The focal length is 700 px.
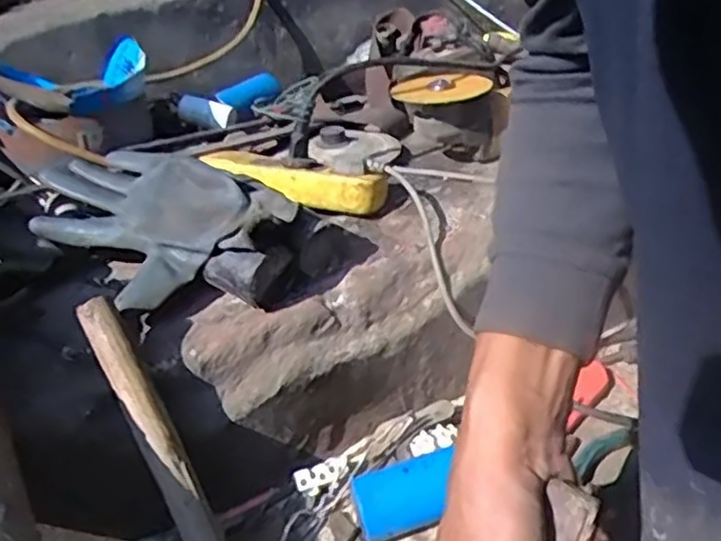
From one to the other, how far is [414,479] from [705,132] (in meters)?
0.36

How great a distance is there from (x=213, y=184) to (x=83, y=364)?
17.8 cm

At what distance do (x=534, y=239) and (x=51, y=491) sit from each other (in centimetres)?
37.0

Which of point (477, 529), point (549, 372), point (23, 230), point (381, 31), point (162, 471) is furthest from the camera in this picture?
point (381, 31)

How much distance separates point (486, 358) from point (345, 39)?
790 mm

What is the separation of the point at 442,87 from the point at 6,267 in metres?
0.44

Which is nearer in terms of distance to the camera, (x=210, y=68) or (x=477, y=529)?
(x=477, y=529)

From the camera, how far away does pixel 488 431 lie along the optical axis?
1.130 ft

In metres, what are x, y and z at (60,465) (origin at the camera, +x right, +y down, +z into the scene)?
(-0.205, 0.133, 0.493)

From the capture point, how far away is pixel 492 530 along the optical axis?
1.070ft

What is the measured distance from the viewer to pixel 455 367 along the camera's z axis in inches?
25.67

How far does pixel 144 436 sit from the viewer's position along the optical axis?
0.50 meters

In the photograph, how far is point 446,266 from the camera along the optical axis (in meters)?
0.63

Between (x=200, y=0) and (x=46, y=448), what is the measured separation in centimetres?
62.5

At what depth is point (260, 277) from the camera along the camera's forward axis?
551 millimetres

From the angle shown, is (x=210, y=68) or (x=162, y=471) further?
(x=210, y=68)

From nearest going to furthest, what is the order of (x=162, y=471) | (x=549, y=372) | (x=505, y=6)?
(x=549, y=372)
(x=162, y=471)
(x=505, y=6)

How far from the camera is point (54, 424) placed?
484 mm

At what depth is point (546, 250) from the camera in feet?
1.23

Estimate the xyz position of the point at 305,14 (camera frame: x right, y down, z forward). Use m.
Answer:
(-0.078, -0.364, 1.007)

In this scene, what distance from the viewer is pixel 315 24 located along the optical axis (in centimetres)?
101.8

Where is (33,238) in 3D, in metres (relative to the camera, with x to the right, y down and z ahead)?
(-0.273, -0.027, 0.605)

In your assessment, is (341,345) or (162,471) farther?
(341,345)
